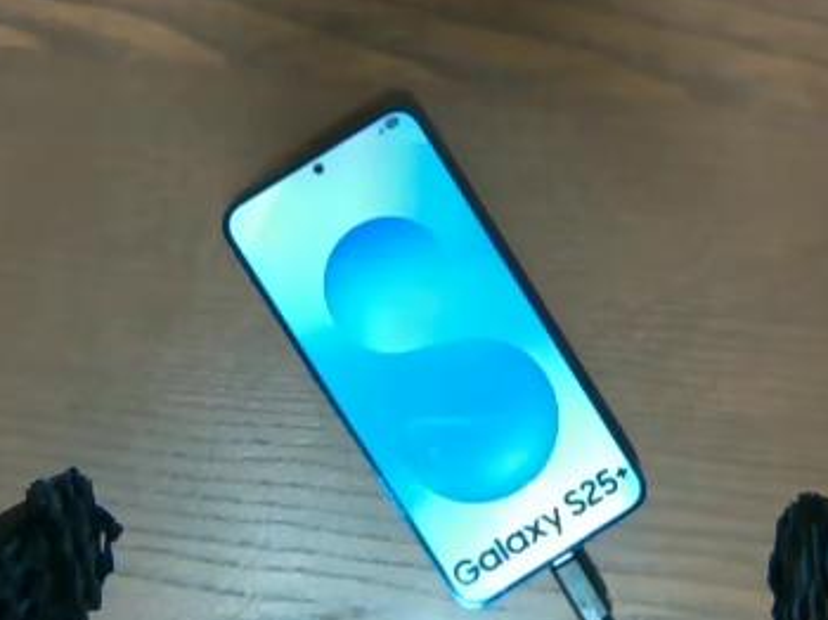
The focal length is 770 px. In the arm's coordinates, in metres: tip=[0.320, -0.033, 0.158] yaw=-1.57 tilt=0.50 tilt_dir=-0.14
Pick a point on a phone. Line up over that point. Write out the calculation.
Phone: pixel (434, 379)
Where the gripper would land: (396, 390)
Error right in the image: about 0.012 m
Error up in the image: about 0.004 m
Image right, in the arm's axes = (cos(yaw), sin(yaw)) = (cos(-1.57), sin(-1.57)) = (0.001, -1.000)
Image up, in the arm's axes = (-sin(yaw), cos(yaw)) = (1.000, 0.001)
Move = error right * image right + error up * image up = 0.012 * (0.001, -1.000) + 0.004 * (1.000, 0.001) = (0.004, -0.012) m
New position = tip + move = (0.320, -0.033) + (0.004, -0.012) = (0.324, -0.045) m
Length of the move = sqrt(0.004^2 + (-0.012)^2) = 0.013 m
Lined up before moving (within 0.02 m)? 0.013 < 0.02, so yes
